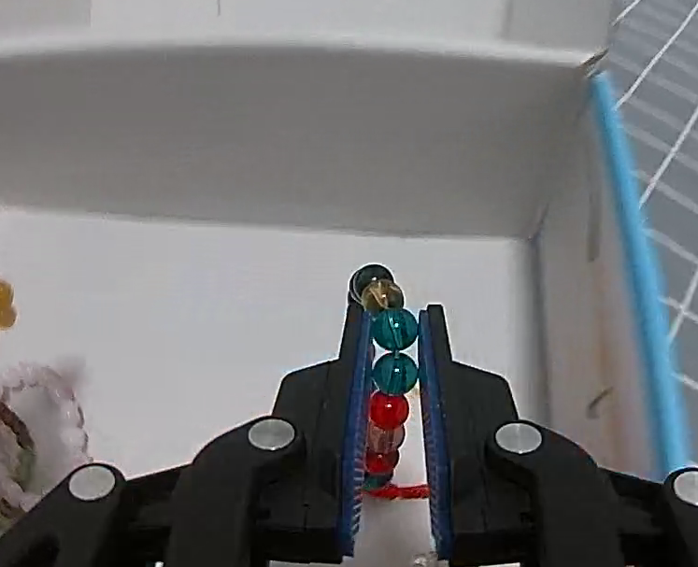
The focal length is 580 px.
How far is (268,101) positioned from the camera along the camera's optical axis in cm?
22.1

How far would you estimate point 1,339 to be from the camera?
0.274m

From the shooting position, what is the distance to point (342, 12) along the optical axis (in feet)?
1.283

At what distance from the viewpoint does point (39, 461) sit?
243 mm

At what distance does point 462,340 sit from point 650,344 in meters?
0.129

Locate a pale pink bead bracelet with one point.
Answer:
(49, 417)

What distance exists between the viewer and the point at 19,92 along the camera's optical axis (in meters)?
0.226

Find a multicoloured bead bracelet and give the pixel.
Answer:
[392,370]

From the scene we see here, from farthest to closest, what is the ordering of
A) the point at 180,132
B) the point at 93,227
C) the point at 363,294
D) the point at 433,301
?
1. the point at 93,227
2. the point at 433,301
3. the point at 180,132
4. the point at 363,294

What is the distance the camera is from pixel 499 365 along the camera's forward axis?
0.258 m

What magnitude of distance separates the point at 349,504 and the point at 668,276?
0.867 ft

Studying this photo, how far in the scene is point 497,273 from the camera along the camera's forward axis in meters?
0.280

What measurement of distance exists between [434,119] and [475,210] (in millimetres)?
65

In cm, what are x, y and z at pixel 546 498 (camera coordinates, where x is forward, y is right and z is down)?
(6.7, 2.4, 2.8)

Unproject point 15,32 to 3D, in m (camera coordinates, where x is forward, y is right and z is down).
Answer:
(0.310, -0.228, -0.154)

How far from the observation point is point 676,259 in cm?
28.1

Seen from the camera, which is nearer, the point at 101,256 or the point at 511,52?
the point at 511,52

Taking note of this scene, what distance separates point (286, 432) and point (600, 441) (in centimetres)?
13.3

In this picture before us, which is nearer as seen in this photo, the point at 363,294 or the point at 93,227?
the point at 363,294
